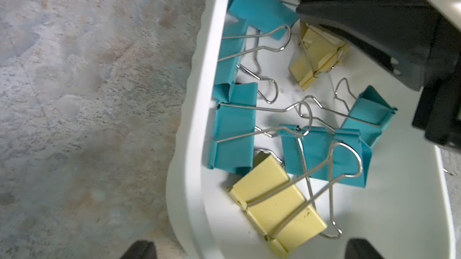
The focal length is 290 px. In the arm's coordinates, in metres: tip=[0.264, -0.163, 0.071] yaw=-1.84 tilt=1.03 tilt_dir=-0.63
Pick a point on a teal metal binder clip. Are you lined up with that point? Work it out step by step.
Teal metal binder clip: at (234, 121)
Going straight down, the gripper lands at: (185, 250)
Gap right in the image ≈ 0.019 m
Gap up in the image ≈ 0.063 m
Image right, in the arm's axes = (cos(yaw), sin(yaw)) = (cos(-1.84), sin(-1.84)) = (-0.266, -0.964)
Image up, in the arm's axes = (-sin(yaw), cos(yaw)) = (0.964, -0.266)
Move = gap right · image right + gap up · image up = 0.019 · (-0.266, -0.964) + 0.063 · (0.964, -0.266) = (0.056, -0.035) m
Goal = tip + move = (0.264, -0.163) + (0.056, -0.035) = (0.320, -0.198) m
Distance to move = √(0.056² + (-0.035)²) = 0.066 m
Lined up (within 0.02 m)? 0.066 ≥ 0.02, so no
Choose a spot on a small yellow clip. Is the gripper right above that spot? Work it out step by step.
Small yellow clip: at (268, 213)
Going straight down, the gripper lands at: (185, 250)
Gap right in the image ≈ 0.045 m
Gap up in the image ≈ 0.018 m
Image right, in the arm's axes = (cos(yaw), sin(yaw)) = (cos(-1.84), sin(-1.84)) = (-0.266, -0.964)
Image up, in the arm's axes = (-sin(yaw), cos(yaw)) = (0.964, -0.266)
Move = gap right · image right + gap up · image up = 0.045 · (-0.266, -0.964) + 0.018 · (0.964, -0.266) = (0.005, -0.048) m
Goal = tip + move = (0.264, -0.163) + (0.005, -0.048) = (0.269, -0.211) m
Distance to move = √(0.005² + (-0.048)²) = 0.048 m
Lined up (within 0.02 m)? 0.048 ≥ 0.02, so no
